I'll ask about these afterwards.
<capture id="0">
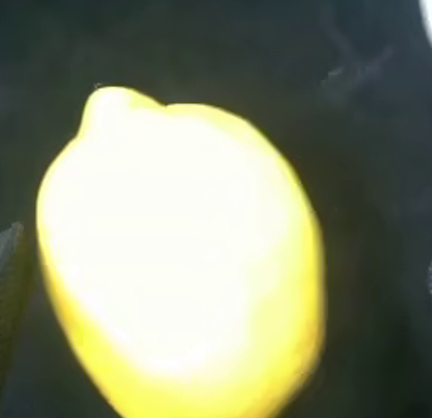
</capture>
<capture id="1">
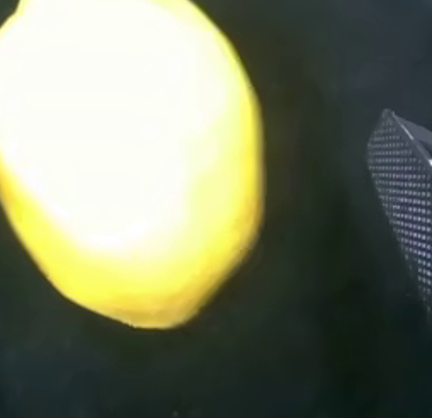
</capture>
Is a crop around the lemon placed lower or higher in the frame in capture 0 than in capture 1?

lower

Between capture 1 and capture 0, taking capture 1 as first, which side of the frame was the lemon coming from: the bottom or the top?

the top

